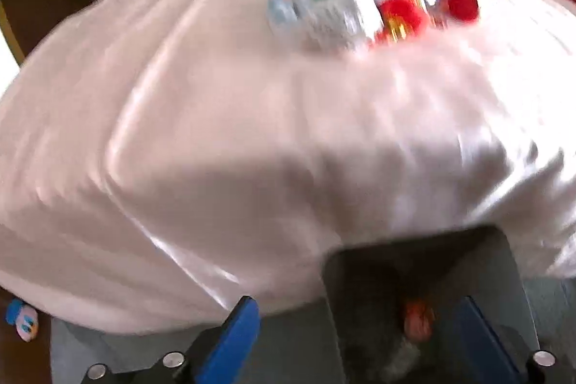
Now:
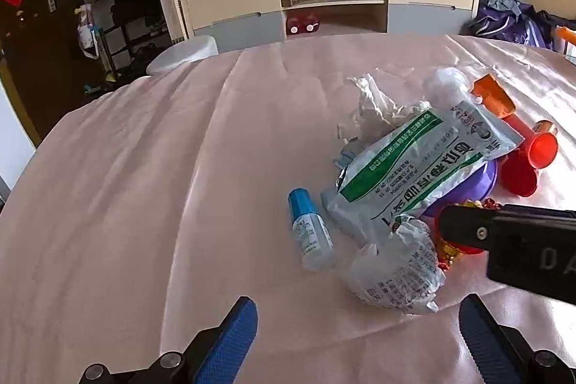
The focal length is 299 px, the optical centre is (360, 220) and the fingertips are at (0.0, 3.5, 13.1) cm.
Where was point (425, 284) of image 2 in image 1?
[359, 8]
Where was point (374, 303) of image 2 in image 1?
[325, 43]
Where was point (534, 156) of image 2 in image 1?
out of view
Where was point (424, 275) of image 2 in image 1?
[357, 1]
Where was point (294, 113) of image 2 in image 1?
out of view
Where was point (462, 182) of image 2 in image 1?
out of view
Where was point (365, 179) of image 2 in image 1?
out of view
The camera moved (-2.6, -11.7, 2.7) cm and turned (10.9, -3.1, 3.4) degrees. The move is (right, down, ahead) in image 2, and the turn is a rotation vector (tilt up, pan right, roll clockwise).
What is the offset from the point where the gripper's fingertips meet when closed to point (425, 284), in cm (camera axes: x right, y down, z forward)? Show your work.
Same point in image 1: (359, 8)
Lens distortion: too large to triangulate
Depth by eye: about 12.8 cm
Right of the camera = (x - centre x) * depth / focal length = (425 - 360) * 12.8 / 299 = 2.8 cm
Down from the camera = (y - centre y) * depth / focal length = (284 - 220) * 12.8 / 299 = 2.7 cm
Offset = (right, down, depth) - fingertips = (2.8, 2.7, 12.8) - (0.0, 3.5, 13.1) = (2.8, -0.8, -0.3) cm
Is that point where the fingertips would close? maybe
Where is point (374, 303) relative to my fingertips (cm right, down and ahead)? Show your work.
Same point in image 1: (325, 43)
Lens distortion: too large to triangulate
Depth by eye: about 14.0 cm
Right of the camera = (x - centre x) * depth / focal length = (374 - 360) * 14.0 / 299 = 0.7 cm
Down from the camera = (y - centre y) * depth / focal length = (303 - 220) * 14.0 / 299 = 3.9 cm
Offset = (right, down, depth) - fingertips = (0.7, 3.9, 14.0) - (0.0, 3.5, 13.1) = (0.7, 0.4, 0.9) cm
Is that point where the fingertips would close? maybe
